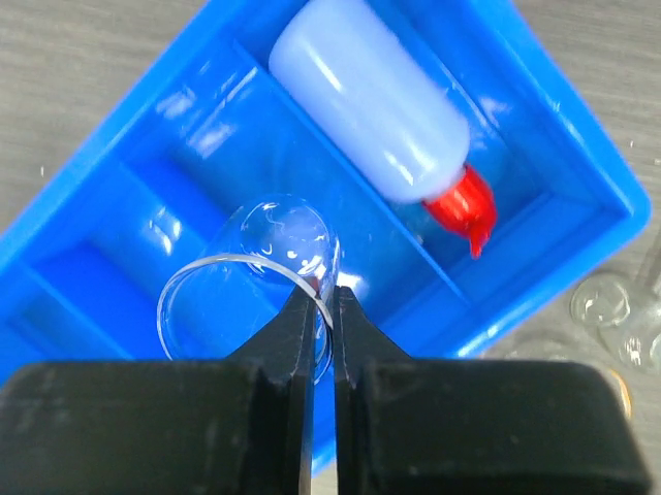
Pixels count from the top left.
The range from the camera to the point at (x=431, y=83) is 202 mm.
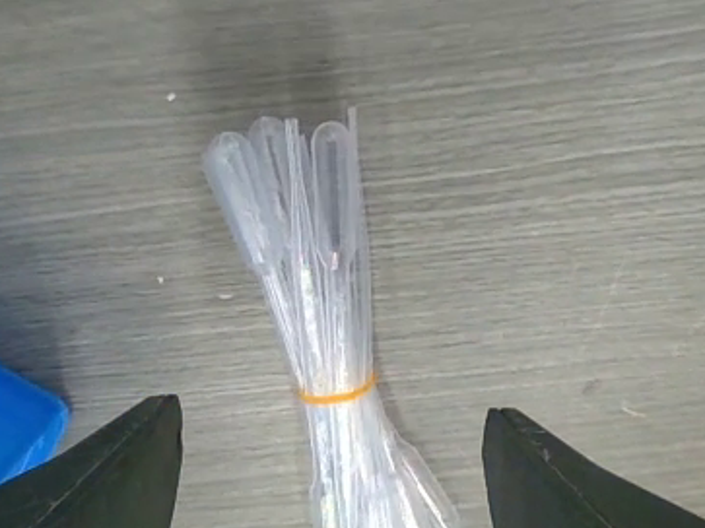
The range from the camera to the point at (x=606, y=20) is 229 mm.
